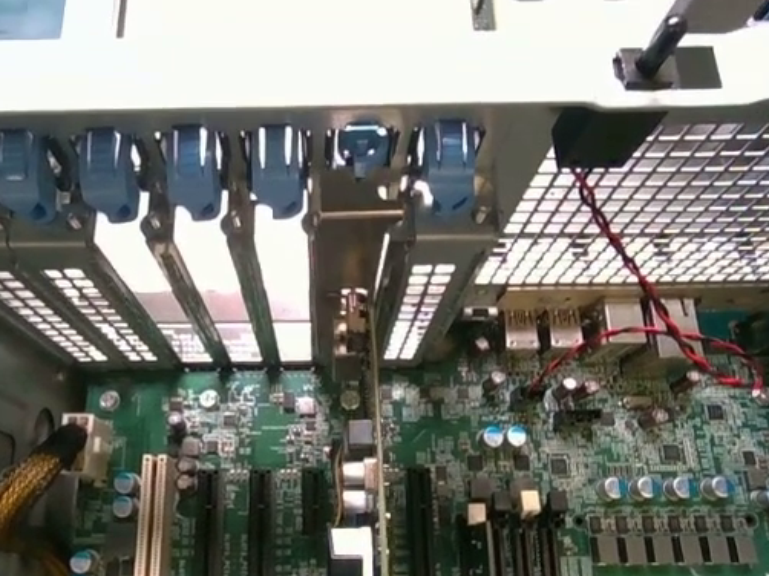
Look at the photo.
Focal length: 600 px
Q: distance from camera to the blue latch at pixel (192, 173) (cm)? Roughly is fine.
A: 14
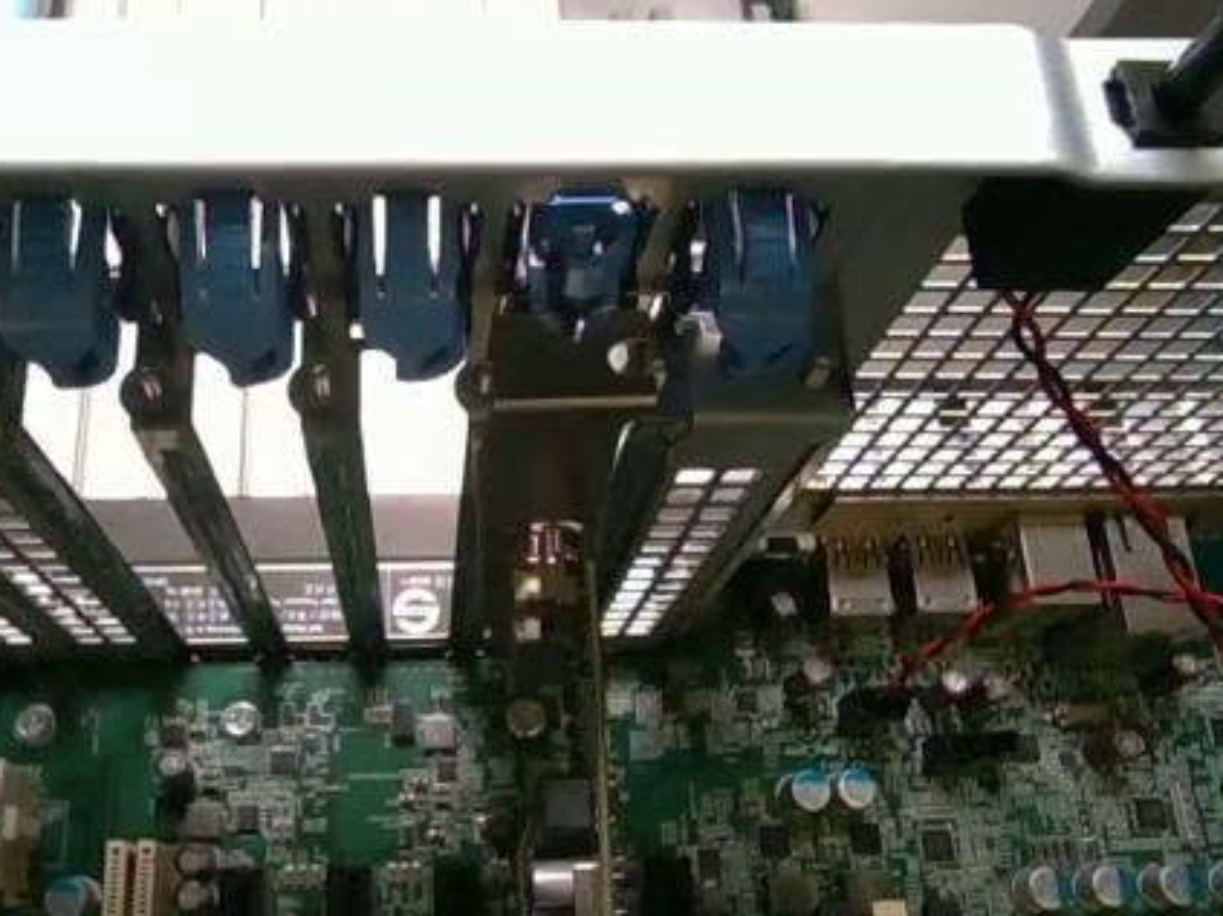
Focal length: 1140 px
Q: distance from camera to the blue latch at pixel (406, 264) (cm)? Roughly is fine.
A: 13
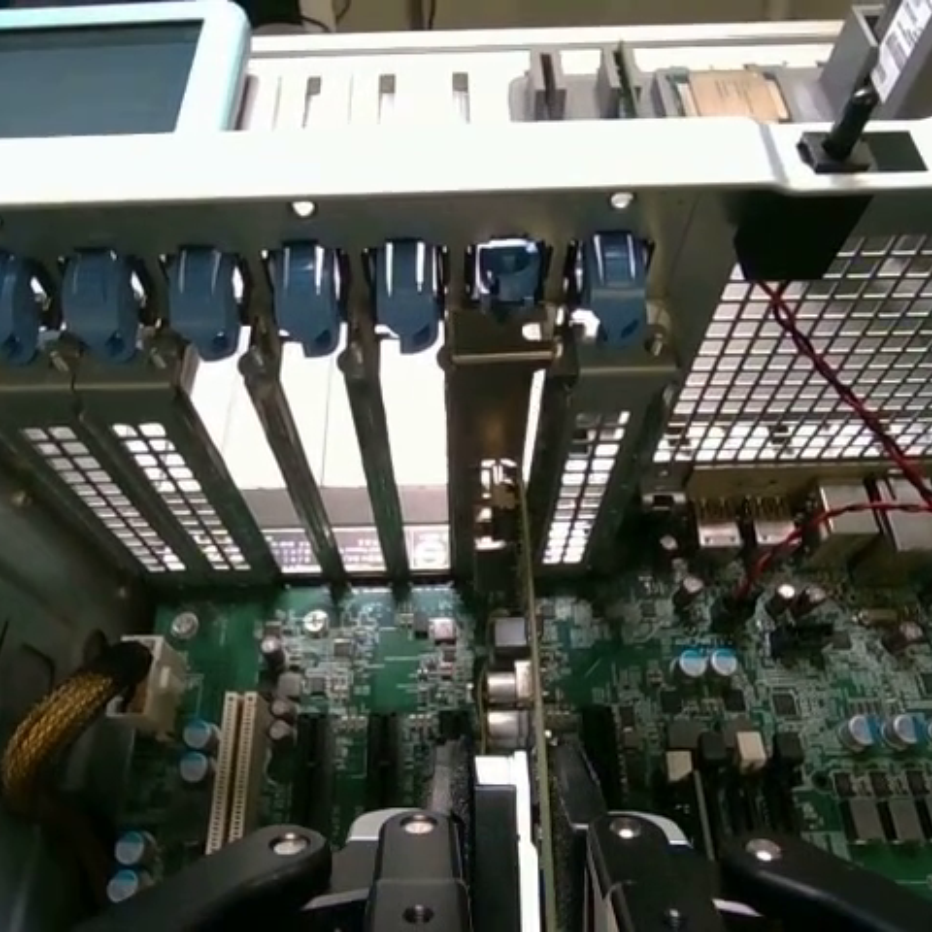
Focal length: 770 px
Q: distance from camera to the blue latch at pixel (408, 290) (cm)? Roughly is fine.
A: 15
